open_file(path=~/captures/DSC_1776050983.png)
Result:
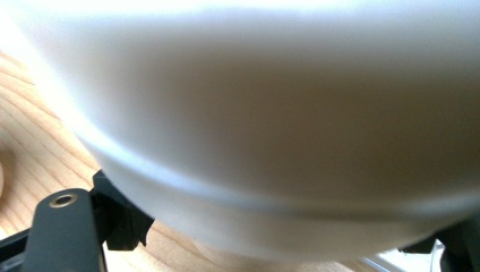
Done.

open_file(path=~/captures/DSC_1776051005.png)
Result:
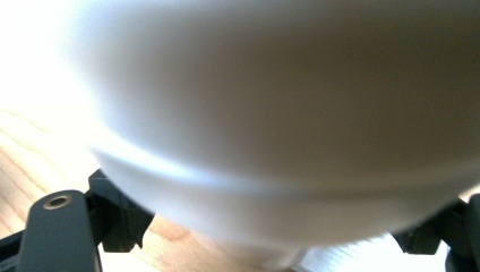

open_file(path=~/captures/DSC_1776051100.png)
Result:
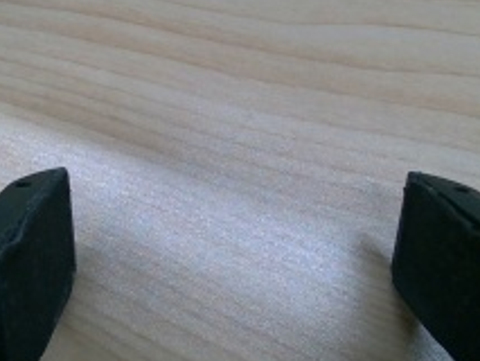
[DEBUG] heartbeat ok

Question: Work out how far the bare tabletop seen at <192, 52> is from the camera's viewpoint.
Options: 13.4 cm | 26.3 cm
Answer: 13.4 cm

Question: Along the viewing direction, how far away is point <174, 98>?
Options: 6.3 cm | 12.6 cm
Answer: 12.6 cm

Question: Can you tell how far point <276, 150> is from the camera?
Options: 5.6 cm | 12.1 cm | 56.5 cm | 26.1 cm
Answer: 12.1 cm

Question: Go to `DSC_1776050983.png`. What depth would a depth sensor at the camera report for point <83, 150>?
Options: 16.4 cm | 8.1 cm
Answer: 16.4 cm

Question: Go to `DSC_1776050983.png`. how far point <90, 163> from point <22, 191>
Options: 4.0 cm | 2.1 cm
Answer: 4.0 cm

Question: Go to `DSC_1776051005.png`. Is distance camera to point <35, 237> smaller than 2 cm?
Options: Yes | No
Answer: No

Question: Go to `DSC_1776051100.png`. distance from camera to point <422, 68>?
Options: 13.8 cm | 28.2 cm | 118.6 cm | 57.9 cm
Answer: 13.8 cm

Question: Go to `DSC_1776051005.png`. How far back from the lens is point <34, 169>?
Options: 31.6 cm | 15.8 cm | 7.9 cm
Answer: 15.8 cm

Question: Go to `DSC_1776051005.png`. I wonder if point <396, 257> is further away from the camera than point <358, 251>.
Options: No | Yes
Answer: No

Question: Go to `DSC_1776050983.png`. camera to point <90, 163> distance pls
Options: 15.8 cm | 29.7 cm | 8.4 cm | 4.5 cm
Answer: 15.8 cm

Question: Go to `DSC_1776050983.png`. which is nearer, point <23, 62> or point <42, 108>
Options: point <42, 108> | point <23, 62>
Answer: point <42, 108>

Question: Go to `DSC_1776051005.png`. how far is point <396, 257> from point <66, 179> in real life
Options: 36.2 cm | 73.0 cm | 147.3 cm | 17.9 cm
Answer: 17.9 cm

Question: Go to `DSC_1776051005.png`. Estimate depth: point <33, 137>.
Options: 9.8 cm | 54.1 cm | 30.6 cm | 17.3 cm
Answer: 17.3 cm

